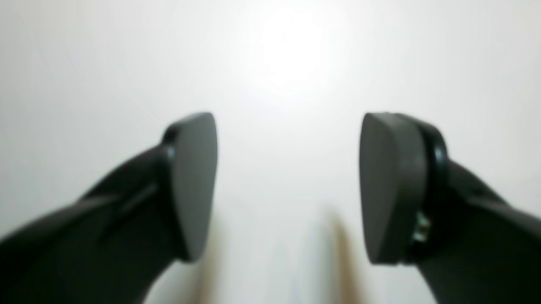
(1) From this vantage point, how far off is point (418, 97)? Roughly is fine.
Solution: Approximately 7in.
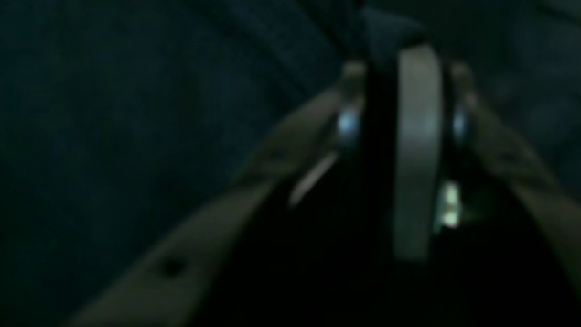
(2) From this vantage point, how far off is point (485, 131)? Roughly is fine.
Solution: Approximately 4in.
